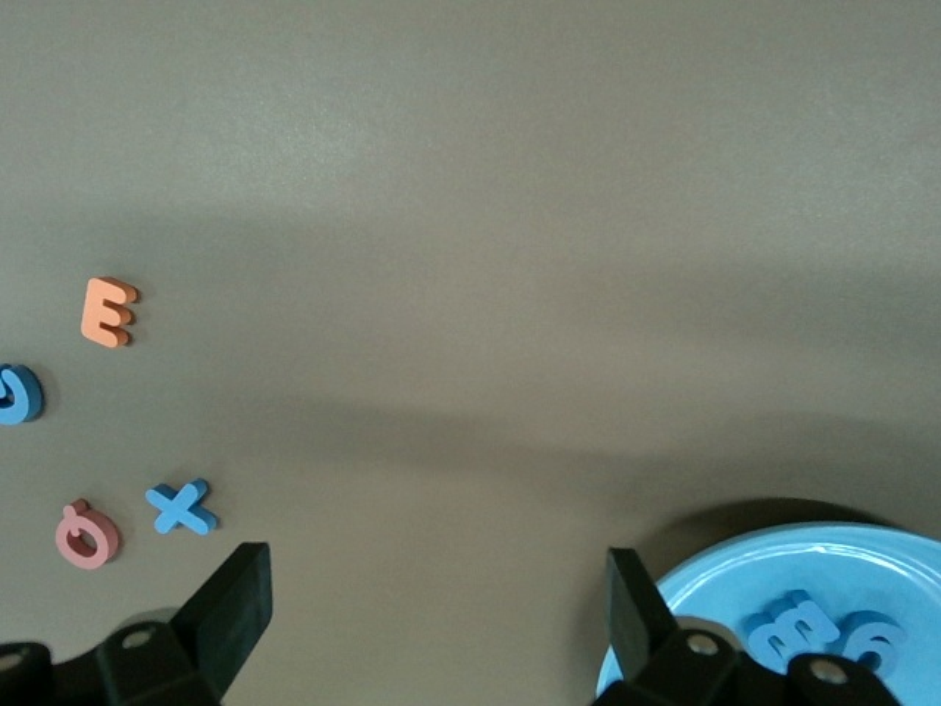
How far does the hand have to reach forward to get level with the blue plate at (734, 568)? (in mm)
about 89 millimetres
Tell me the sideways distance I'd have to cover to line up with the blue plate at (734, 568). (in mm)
right: 127 millimetres
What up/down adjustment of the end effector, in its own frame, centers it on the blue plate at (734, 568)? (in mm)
down: 40 millimetres
